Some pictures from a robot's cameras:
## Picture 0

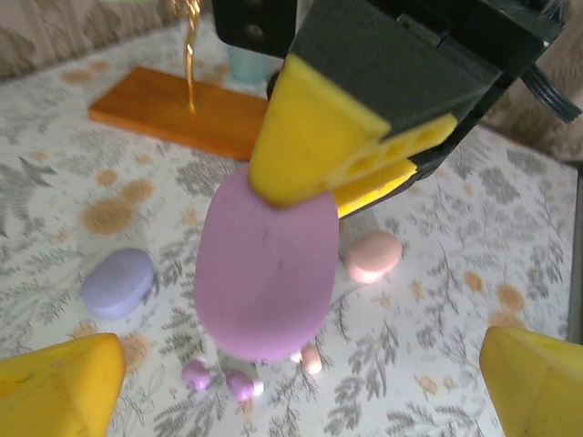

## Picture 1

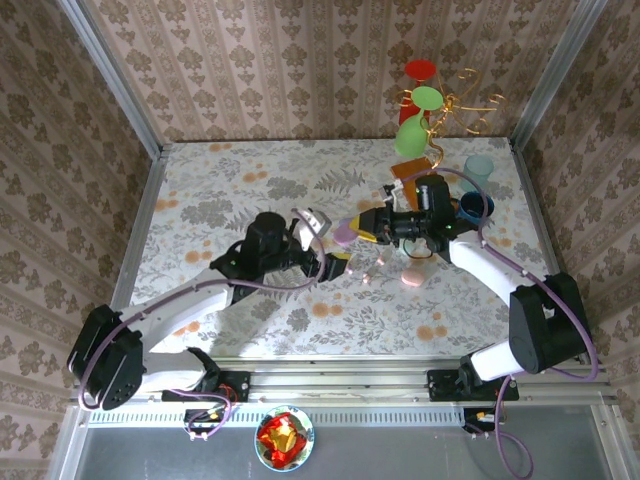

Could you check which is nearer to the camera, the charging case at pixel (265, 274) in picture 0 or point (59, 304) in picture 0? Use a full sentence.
When the charging case at pixel (265, 274) in picture 0 and point (59, 304) in picture 0 are compared by distance to the camera, the closer is the charging case at pixel (265, 274) in picture 0.
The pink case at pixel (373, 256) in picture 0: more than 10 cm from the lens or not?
Yes
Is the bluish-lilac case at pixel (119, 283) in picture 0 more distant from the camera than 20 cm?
Yes
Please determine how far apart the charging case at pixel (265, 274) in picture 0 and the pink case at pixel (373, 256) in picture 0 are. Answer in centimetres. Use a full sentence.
The direct distance between the charging case at pixel (265, 274) in picture 0 and the pink case at pixel (373, 256) in picture 0 works out to 24.9 cm.
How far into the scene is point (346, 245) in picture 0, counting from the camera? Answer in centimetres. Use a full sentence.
Point (346, 245) in picture 0 lies at roughly 36.9 cm from the camera.
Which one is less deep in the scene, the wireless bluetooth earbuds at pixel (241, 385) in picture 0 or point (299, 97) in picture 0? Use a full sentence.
For the wireless bluetooth earbuds at pixel (241, 385) in picture 0 versus point (299, 97) in picture 0, closer to the camera is point (299, 97) in picture 0.
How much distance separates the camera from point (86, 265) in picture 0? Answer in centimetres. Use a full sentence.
From the lens, point (86, 265) in picture 0 is about 31.0 cm away.
